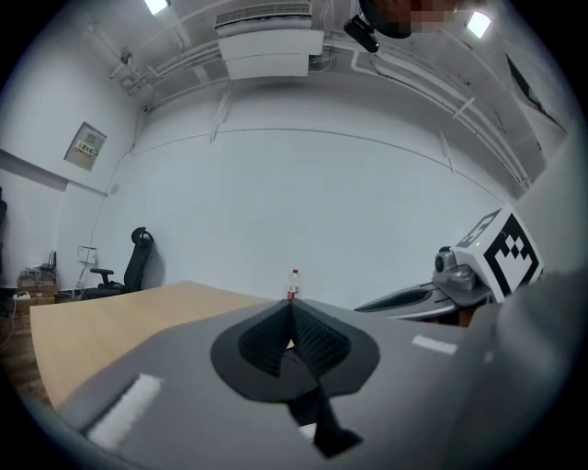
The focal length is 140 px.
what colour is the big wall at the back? white
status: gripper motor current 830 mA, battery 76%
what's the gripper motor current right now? the gripper motor current is 830 mA.
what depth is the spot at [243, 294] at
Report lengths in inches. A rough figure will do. ~36 inches
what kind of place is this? it's an indoor room with plain walls, exposed pipes on the ceiling and a work table in front.
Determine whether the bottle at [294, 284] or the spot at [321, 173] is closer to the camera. The bottle at [294, 284]
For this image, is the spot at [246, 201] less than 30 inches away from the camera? No
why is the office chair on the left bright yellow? the office chair on the left is actually black, not yellow.
